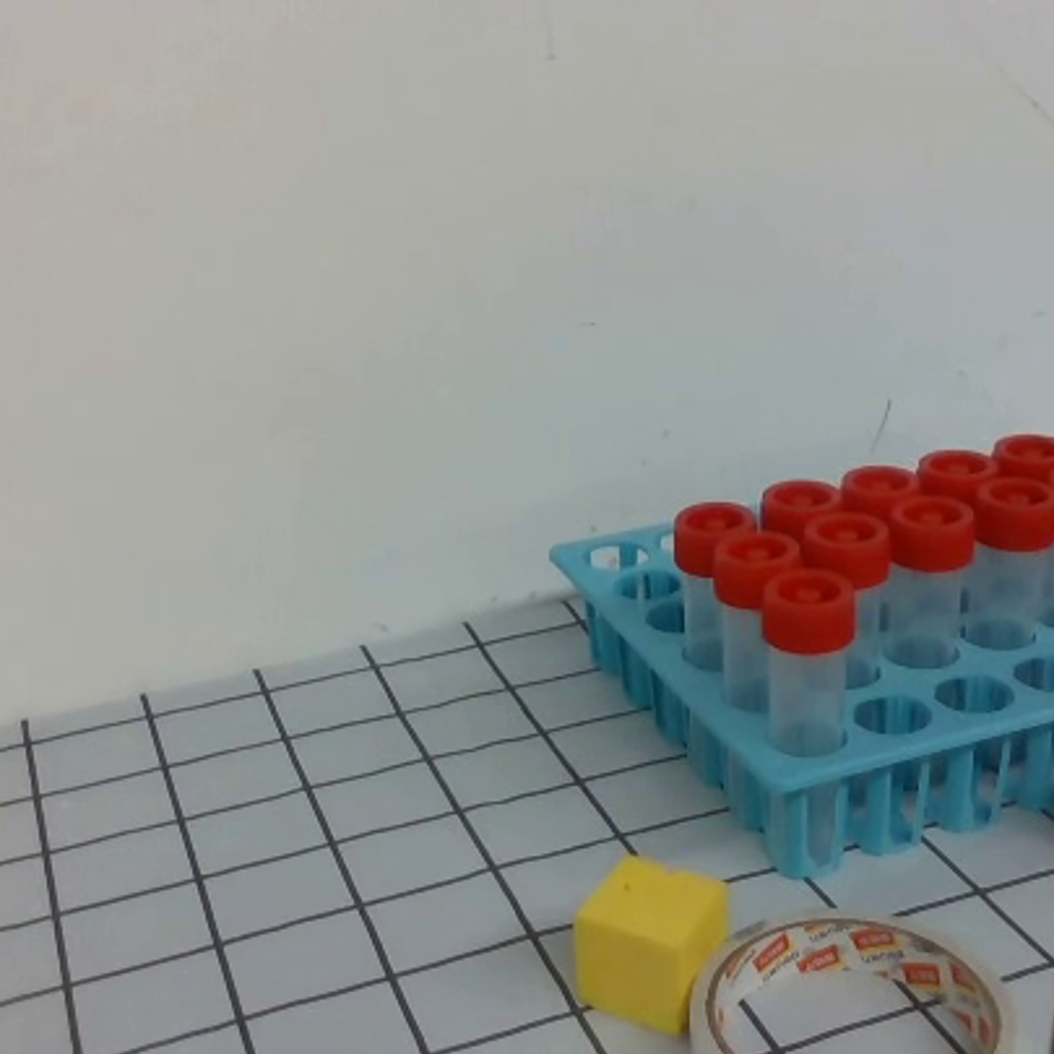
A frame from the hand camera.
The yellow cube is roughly 40 mm across.
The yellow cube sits 465 mm from the camera.
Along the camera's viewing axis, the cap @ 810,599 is 506 mm out.
